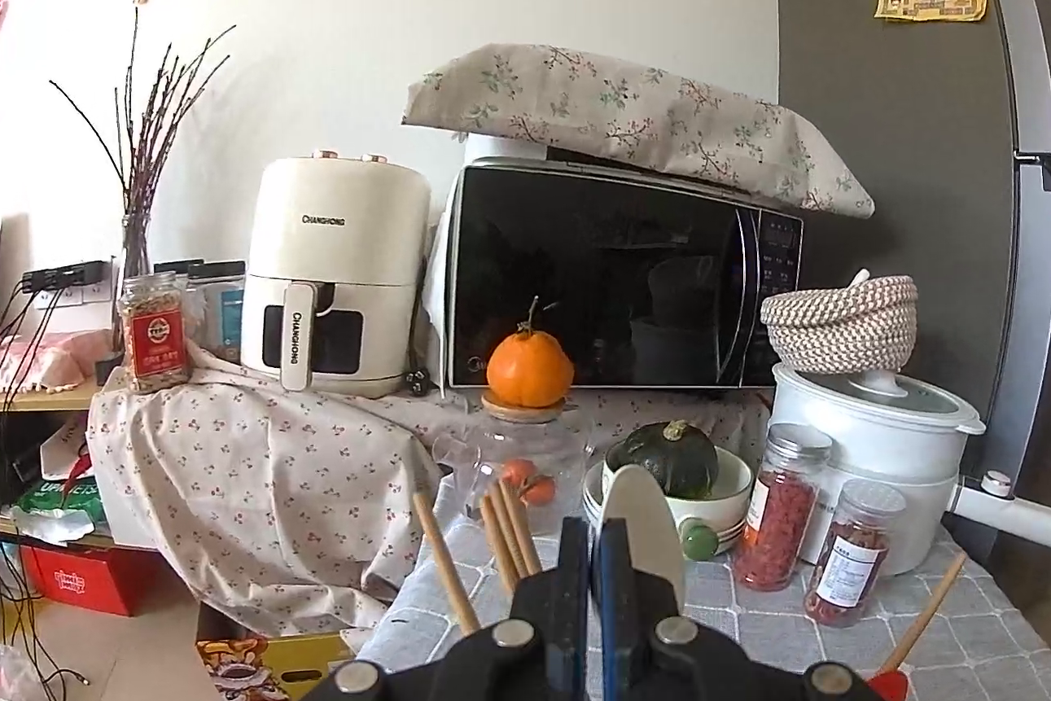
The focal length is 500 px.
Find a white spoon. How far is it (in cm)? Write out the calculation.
Position in the image: (644, 523)
Endpoints: (613, 479), (684, 579)
Span in the image = √((684 − 613)² + (579 − 479)²) = 123 px
Real span ≈ 3.5 cm
Distance from the camera = focal length × real span / span in the image = 500 × 3.5 / 123 = 14.2 cm
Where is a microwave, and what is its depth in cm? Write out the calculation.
Position in the image: (615, 279)
Endpoints: (622, 388), (627, 173)
Span in the image = √((627 − 622)² + (388 − 173)²) = 215 px
Real span ≈ 25.1 cm
Distance from the camera = focal length × real span / span in the image = 500 × 25.1 / 215 = 58.4 cm
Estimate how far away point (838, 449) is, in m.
0.399
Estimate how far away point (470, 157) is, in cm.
48.8
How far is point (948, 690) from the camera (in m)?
0.269
